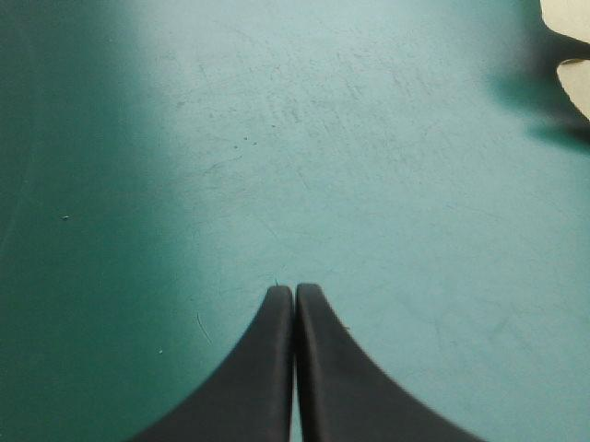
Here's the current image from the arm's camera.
The range from the camera to the point at (x=228, y=238) is 32 centimeters.
Relative to the camera, the point at (x=535, y=264) sits at a depth of 32 centimeters.
The distance from the point at (x=228, y=238) to the point at (x=53, y=39) is 32 centimeters.
